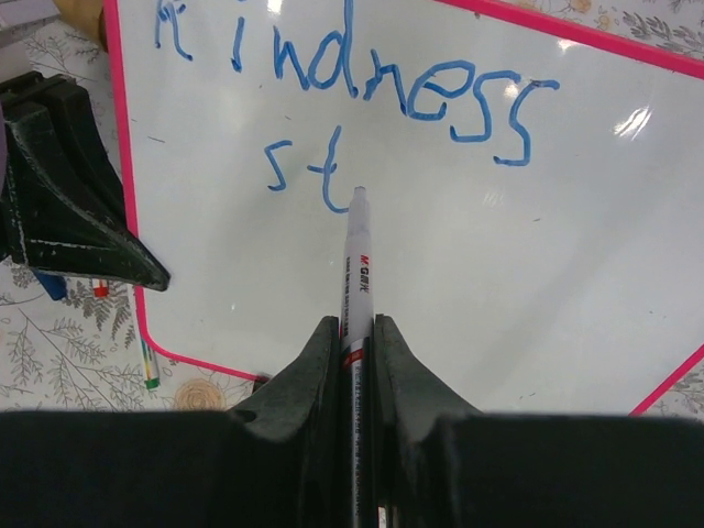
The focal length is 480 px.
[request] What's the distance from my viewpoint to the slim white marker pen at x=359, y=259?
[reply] 14.6 cm
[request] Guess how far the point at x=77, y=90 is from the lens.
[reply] 26.8 cm
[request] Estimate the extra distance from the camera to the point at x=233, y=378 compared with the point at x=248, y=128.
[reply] 14.7 cm
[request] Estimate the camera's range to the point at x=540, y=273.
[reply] 25.9 cm
